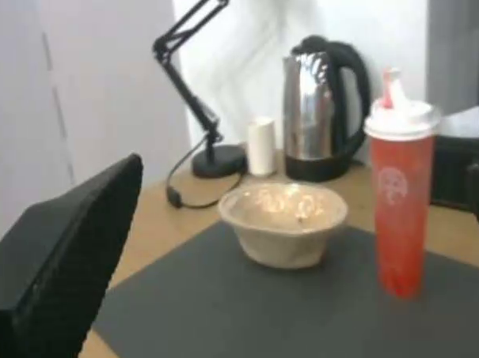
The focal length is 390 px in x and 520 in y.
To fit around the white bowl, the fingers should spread 161 millimetres.
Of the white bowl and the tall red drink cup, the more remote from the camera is the white bowl.
